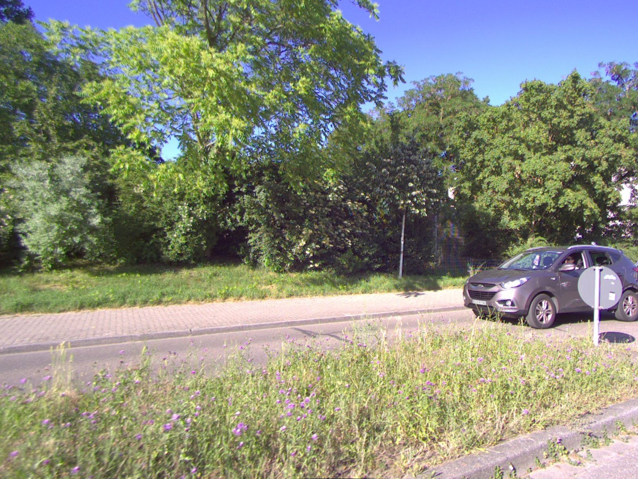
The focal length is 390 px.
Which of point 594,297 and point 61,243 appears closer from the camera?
point 594,297

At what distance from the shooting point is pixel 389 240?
1710 centimetres

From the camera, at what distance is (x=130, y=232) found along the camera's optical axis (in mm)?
13122

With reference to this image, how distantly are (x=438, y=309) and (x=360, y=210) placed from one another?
246 inches

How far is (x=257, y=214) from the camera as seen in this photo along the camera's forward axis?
44.4 ft

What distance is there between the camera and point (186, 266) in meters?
13.6

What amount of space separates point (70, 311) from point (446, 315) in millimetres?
8756

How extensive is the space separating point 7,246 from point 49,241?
2727 millimetres

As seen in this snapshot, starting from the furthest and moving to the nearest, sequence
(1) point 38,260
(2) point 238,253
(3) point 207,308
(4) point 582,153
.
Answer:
(4) point 582,153 → (2) point 238,253 → (1) point 38,260 → (3) point 207,308

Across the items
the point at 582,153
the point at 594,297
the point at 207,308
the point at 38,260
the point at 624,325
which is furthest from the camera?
the point at 582,153

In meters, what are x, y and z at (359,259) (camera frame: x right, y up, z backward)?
(1.55, -0.73, -14.99)

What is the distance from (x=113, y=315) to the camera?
28.5ft

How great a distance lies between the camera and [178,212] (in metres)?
13.0

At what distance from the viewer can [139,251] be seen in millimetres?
13515

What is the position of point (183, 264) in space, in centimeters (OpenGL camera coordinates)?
(-463, -81, -1371)

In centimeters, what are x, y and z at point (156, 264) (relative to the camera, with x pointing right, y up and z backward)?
(-546, -79, -1359)

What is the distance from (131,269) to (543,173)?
53.8ft

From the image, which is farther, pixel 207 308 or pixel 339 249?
pixel 339 249

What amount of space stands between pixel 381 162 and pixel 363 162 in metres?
1.31

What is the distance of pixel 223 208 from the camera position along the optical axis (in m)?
14.1

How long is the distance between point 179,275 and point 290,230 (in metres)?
4.03

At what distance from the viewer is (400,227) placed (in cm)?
1572

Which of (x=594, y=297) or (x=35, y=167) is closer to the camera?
(x=594, y=297)
